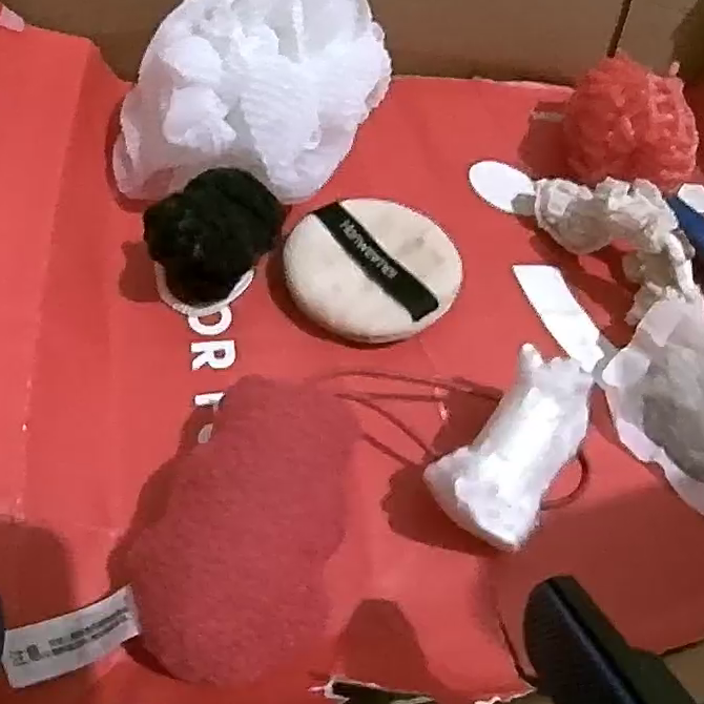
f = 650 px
<question>Which direction, as seen by the camera, would carry the black scrunchie away from the round powder puff rather than toward it: left or right?</question>
<answer>Left.</answer>
<question>If the robot shifts sideways to the camera's right, does it go away from or toward the black scrunchie?</question>
<answer>Away from.</answer>
